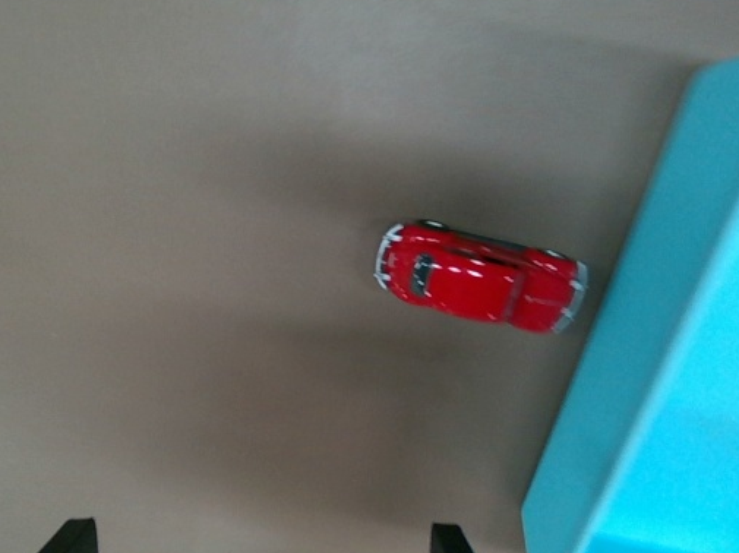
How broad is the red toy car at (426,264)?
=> 4.7 cm
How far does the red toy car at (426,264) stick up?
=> 4.1 cm
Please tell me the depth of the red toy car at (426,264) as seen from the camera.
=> 30.1 cm
